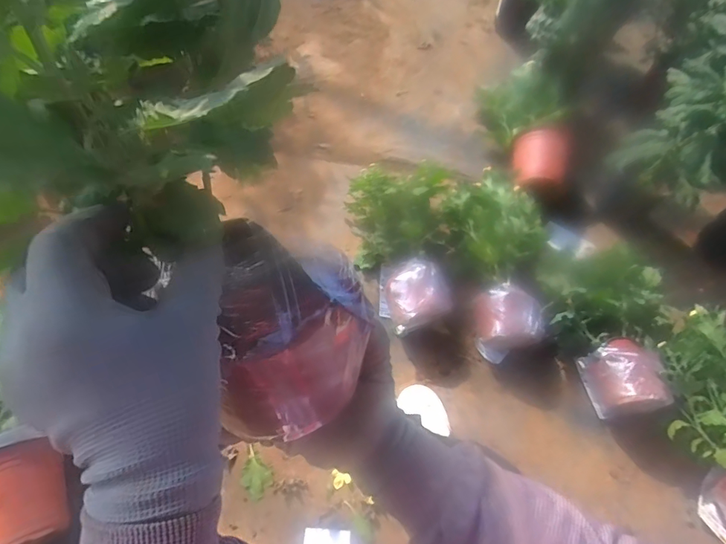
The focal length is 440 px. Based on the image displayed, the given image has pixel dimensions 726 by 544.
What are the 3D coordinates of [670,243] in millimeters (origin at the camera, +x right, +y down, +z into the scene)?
(861, -81, 1189)

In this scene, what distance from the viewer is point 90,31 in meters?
0.19

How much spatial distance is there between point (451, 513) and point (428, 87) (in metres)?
1.38

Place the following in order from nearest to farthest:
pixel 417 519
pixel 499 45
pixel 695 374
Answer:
pixel 417 519
pixel 695 374
pixel 499 45

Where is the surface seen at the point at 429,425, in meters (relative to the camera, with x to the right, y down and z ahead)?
(0.128, 0.292, 0.826)

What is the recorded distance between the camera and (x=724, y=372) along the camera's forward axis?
75.5 cm

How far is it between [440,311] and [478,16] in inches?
50.70

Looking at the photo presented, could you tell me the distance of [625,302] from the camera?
0.86 m

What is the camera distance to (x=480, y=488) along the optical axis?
300 mm

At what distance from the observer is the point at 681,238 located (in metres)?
1.14

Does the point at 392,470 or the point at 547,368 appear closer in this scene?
the point at 392,470

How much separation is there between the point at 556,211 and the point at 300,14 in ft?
3.75

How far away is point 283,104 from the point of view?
1.28 metres

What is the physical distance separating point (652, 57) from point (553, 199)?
24.22 inches

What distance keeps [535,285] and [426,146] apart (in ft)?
1.98

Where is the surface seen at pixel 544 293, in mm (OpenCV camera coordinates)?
(379, 45, 893)

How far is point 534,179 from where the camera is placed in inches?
42.03

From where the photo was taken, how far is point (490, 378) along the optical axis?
866 millimetres

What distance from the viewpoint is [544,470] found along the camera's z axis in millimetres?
830

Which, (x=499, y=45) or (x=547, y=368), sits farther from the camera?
(x=499, y=45)

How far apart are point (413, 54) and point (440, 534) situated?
4.837ft

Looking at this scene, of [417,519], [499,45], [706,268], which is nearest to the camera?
[417,519]

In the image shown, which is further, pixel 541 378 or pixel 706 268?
pixel 706 268
